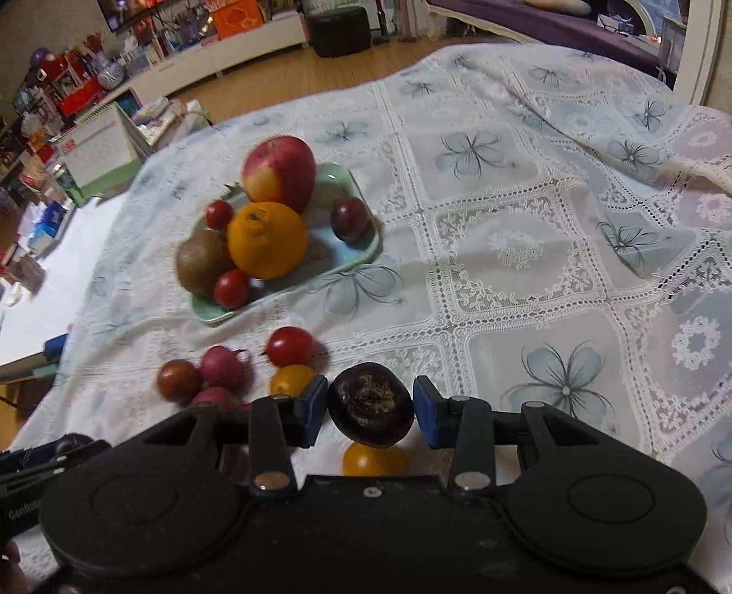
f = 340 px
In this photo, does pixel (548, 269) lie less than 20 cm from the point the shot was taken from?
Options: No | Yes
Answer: No
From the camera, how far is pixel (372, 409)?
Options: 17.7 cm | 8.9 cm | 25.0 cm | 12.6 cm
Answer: 12.6 cm
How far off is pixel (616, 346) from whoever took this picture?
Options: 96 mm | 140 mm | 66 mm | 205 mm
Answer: 205 mm
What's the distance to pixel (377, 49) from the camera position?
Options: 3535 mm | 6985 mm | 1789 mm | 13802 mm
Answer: 1789 mm
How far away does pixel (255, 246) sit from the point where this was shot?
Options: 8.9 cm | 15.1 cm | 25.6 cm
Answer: 25.6 cm
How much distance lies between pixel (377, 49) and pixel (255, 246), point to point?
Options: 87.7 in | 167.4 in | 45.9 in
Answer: 87.7 in
